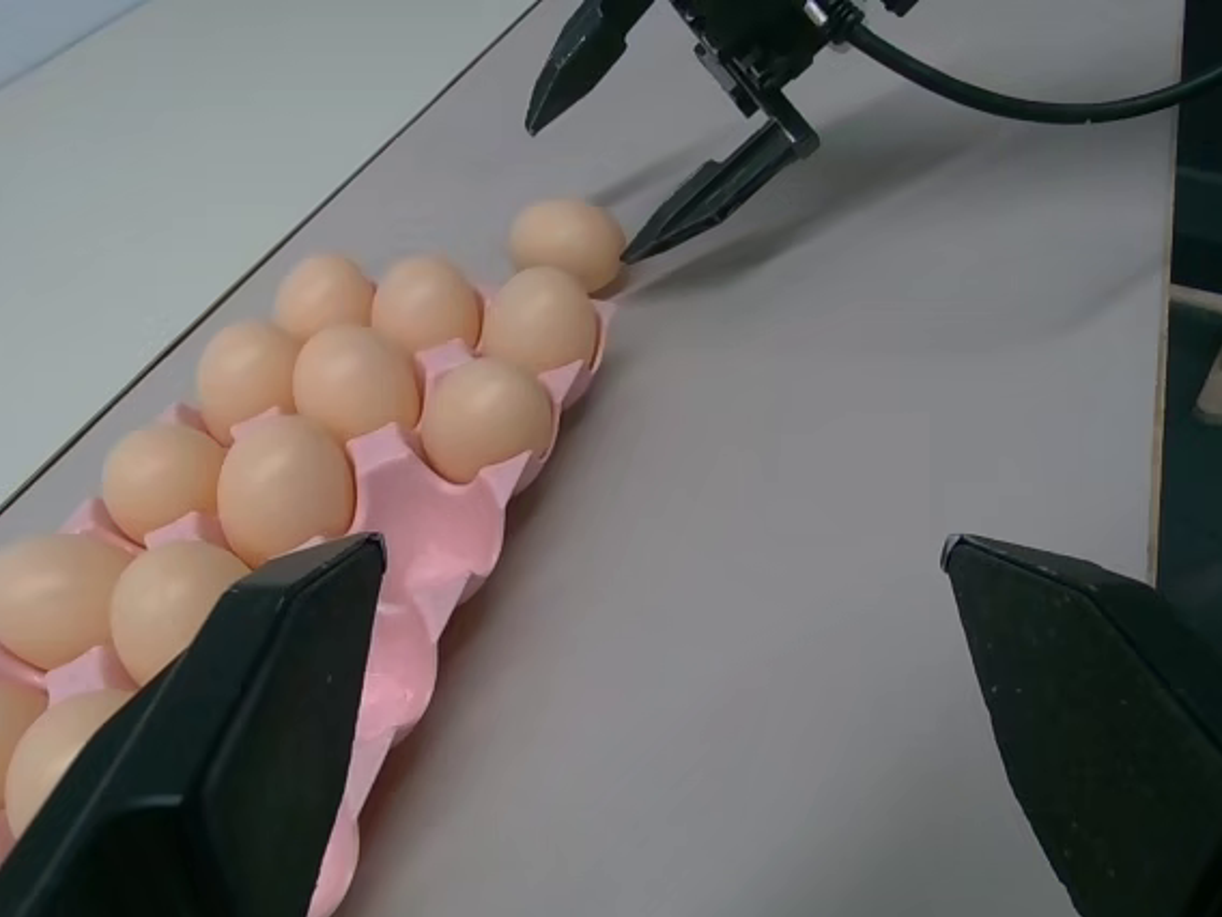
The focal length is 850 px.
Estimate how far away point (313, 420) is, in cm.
25.9
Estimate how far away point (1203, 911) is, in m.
0.063
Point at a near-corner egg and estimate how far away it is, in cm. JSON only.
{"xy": [487, 414], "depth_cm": 24.2}
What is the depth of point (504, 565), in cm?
26.2
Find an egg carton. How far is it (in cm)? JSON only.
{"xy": [439, 526], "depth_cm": 24.2}
